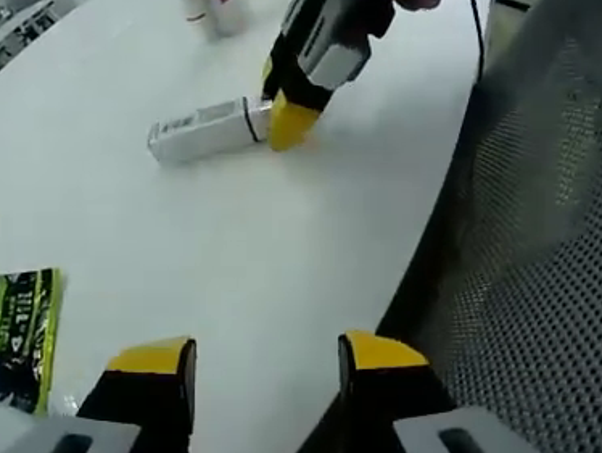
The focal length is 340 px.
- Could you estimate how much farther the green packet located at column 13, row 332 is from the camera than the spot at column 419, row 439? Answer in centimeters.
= 12.7
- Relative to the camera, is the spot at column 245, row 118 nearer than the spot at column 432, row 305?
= no
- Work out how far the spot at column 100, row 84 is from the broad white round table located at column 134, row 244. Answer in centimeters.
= 28.5
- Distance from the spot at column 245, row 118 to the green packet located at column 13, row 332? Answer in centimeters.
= 25.3
